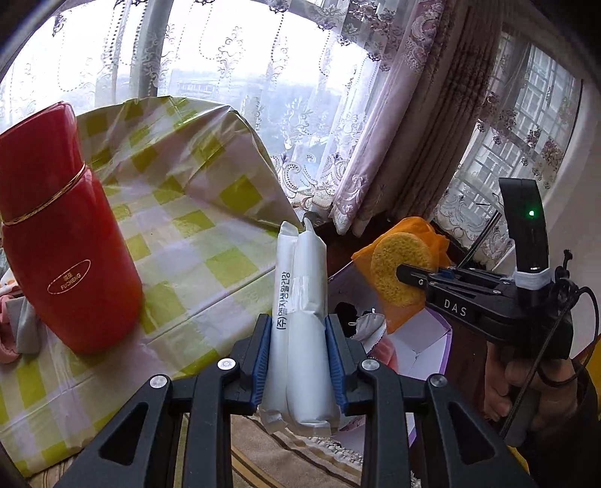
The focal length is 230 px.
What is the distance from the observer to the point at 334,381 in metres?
0.086

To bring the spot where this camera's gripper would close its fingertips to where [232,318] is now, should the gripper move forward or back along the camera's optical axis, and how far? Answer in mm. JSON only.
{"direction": "forward", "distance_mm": 119}

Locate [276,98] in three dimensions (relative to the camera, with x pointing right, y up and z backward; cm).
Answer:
(-7.2, 57.8, -68.6)

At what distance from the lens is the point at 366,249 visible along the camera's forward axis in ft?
0.851

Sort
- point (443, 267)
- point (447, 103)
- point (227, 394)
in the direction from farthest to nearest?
point (447, 103) > point (443, 267) > point (227, 394)

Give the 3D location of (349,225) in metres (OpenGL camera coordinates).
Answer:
(0.297, 0.189, -1.278)

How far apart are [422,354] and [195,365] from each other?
1.427 feet

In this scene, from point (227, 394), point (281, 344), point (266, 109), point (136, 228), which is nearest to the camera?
point (227, 394)

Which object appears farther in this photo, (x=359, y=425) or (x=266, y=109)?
(x=266, y=109)

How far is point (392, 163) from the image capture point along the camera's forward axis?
39.97 inches

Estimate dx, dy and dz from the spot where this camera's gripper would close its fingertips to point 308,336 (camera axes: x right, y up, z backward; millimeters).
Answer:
(6, -1, 27)

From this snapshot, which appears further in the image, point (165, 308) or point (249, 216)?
point (249, 216)

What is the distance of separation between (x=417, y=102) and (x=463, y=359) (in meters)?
1.482

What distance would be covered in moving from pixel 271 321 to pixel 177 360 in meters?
0.152

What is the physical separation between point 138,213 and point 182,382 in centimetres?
36.9

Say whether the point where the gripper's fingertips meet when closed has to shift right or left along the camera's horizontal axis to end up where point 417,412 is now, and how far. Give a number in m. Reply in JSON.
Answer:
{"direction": "right", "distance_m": 0.044}

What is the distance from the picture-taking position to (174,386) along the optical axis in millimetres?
68

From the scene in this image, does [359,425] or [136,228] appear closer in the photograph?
[359,425]

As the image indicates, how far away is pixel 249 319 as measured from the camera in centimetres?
25.4

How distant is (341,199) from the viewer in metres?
1.252

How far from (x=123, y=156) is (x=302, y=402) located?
56.4 cm

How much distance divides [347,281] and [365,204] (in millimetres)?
859

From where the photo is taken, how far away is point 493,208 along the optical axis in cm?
130.7

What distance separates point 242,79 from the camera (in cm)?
57.5

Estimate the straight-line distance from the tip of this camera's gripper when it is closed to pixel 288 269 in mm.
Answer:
29

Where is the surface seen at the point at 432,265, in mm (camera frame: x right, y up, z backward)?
(128, -7, -193)

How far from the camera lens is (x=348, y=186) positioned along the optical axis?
3.890ft
